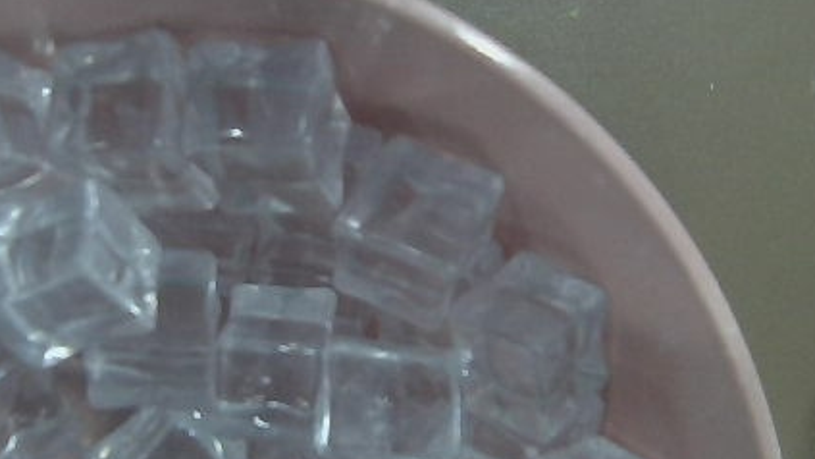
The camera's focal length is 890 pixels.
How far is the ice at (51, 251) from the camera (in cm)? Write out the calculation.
Physical span ≈ 2.9 cm
Endpoints: (26, 186), (88, 346)
Span in the image = sqrt((88 - 26)^2 + (346 - 186)^2) = 172 px
Depth = focal length * physical span / span in the image = 890 * 2.9 / 172 = 15.0 cm
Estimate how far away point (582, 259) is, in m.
0.154
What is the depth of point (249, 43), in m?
0.138
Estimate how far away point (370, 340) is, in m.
0.159
